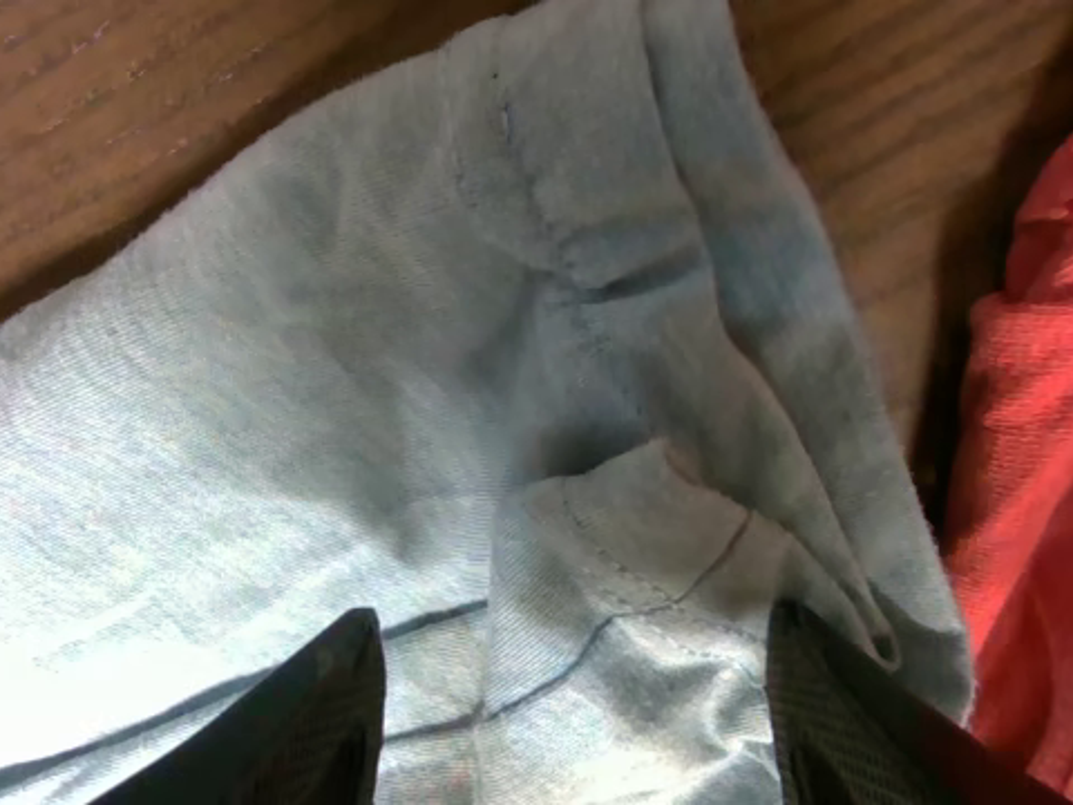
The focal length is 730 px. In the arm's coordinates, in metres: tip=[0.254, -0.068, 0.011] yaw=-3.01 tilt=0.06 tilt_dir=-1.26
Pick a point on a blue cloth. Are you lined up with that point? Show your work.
Blue cloth: pixel (600, 537)
Spot straight below the gripper: (569, 634)
Gap right in the picture ≈ 0.004 m
Gap up in the picture ≈ 0.015 m
Picture right, in the arm's axes = (cos(yaw), sin(yaw)) = (cos(-3.01), sin(-3.01)) = (-0.991, -0.131)
Picture up, in the arm's axes = (-sin(yaw), cos(yaw)) = (0.131, -0.991)
Move = gap right × picture right + gap up × picture up = 0.004 × (-0.991, -0.131) + 0.015 × (0.131, -0.991) = (-0.002, -0.015) m
Target = tip + move = (0.254, -0.068) + (-0.002, -0.015) = (0.252, -0.083) m
Length of the move = √((-0.002)² + (-0.015)²) = 0.015 m
Lined up (within 0.02 m)? 0.015 < 0.02, so yes
